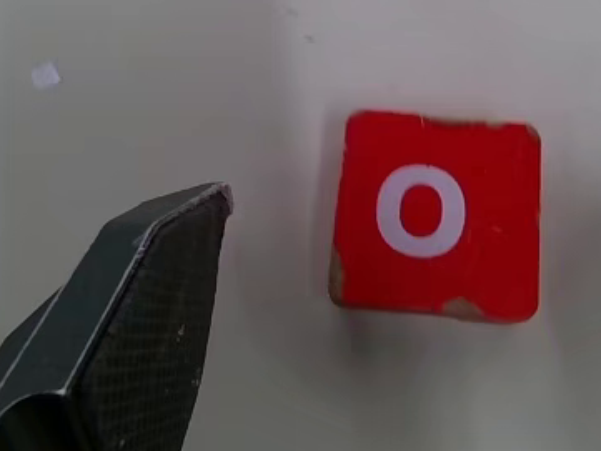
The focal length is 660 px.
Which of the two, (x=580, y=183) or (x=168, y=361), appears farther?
(x=580, y=183)

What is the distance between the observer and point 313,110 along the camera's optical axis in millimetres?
117

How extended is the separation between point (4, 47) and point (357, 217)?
0.07 meters

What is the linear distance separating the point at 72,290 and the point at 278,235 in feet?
0.15

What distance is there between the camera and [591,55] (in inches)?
4.54

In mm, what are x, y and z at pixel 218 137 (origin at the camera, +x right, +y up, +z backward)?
(-14, 16, -117)

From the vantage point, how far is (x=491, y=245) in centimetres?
10.2

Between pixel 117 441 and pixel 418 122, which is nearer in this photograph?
pixel 117 441

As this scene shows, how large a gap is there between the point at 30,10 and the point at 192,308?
0.08 m

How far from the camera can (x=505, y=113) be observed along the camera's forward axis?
0.372 ft

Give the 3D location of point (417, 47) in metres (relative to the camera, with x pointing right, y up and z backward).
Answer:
(0.022, 0.033, -0.118)

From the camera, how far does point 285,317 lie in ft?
0.35

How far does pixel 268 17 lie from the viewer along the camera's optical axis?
123 mm

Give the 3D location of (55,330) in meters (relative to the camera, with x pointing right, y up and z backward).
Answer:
(-0.023, -0.010, -0.065)

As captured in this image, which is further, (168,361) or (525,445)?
(525,445)

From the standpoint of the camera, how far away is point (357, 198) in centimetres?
10.5

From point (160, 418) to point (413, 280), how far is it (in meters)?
0.04

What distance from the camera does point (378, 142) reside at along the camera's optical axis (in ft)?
0.35

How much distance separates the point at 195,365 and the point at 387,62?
6.4 centimetres

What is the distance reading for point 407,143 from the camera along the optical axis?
106 mm
